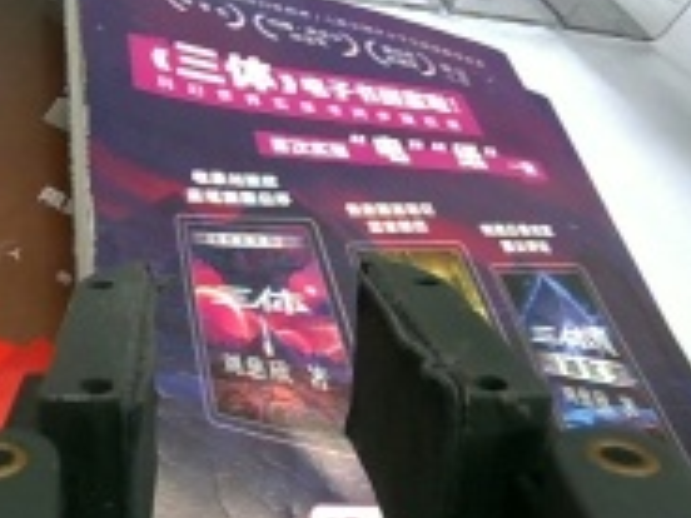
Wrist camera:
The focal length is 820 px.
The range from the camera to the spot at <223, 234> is 19.6 cm.
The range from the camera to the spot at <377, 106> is 26.9 cm.
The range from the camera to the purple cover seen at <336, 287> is 20.4 cm.
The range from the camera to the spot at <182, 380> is 16.3 cm.
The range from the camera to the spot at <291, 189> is 22.0 cm.
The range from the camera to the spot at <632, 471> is 7.2 cm.
